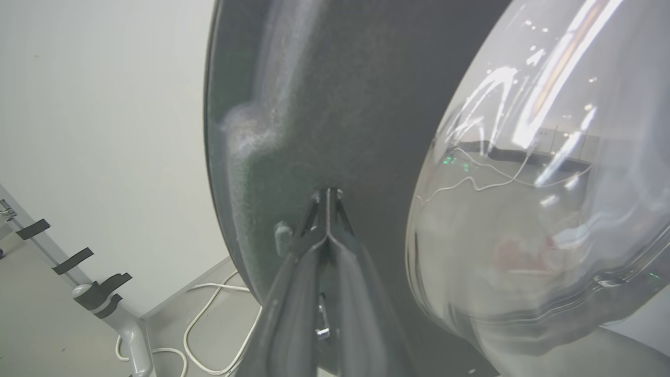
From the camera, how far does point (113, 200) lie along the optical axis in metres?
0.576

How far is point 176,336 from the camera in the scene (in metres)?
0.719

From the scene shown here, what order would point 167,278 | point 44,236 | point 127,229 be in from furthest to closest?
point 167,278
point 127,229
point 44,236

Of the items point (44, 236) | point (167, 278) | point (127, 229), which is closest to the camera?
point (44, 236)

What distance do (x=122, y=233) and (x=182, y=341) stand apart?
34.9cm

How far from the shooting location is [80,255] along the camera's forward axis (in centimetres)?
54.6

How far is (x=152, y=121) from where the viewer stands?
22.95 inches

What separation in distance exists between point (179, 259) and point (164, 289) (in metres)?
0.092

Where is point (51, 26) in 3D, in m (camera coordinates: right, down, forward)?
(-0.498, -0.275, 0.421)

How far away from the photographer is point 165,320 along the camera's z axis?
77.8 centimetres

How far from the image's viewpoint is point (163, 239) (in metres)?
0.691

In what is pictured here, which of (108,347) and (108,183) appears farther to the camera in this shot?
(108,347)

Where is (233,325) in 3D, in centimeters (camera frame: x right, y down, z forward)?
(-28.4, 41.3, 72.6)

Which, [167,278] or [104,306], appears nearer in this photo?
[104,306]

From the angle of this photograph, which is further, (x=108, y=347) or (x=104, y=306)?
(x=108, y=347)

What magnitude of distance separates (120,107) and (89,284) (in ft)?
1.304

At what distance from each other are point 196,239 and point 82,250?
0.261 meters

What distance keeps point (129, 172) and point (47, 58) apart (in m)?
0.257

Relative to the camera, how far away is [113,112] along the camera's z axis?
52.7 cm

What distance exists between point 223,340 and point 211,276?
292 millimetres

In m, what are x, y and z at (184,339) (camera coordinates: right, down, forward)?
(-0.417, 0.444, 0.708)

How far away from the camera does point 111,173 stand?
557 millimetres

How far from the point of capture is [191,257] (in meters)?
0.772
